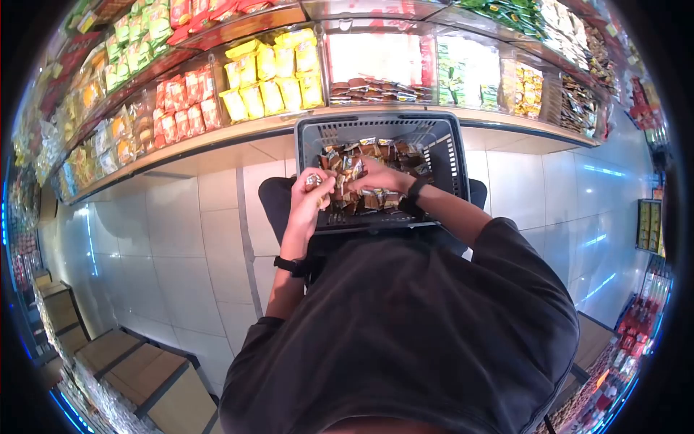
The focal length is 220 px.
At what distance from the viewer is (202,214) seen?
1.185 meters

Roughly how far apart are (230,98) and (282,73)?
0.519ft

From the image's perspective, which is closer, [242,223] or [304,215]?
[304,215]

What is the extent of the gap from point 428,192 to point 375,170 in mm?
145

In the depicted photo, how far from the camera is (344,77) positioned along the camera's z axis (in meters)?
0.570

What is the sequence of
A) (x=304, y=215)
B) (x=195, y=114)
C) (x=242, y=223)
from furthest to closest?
(x=242, y=223), (x=195, y=114), (x=304, y=215)

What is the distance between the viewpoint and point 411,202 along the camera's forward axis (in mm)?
495

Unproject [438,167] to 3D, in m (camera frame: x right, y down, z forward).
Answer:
(0.341, -0.172, 0.704)

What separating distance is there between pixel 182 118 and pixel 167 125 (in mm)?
70

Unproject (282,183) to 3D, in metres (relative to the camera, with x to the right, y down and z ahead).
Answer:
(-0.169, -0.100, 0.633)

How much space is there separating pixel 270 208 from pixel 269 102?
311 millimetres

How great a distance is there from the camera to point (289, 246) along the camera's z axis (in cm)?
42.7

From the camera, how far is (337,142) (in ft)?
2.468

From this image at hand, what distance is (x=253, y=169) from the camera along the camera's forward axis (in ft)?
3.745

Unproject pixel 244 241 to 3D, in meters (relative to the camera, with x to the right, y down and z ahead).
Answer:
(-0.541, 0.135, 1.178)

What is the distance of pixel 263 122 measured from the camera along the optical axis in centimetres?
58.6

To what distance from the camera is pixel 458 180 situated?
0.594m

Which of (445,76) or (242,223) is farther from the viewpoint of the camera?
(242,223)

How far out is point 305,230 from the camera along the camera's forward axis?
43.4 centimetres

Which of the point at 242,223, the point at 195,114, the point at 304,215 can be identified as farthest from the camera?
the point at 242,223

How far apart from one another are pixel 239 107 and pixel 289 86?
15.0cm

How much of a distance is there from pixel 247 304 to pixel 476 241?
1.268 meters
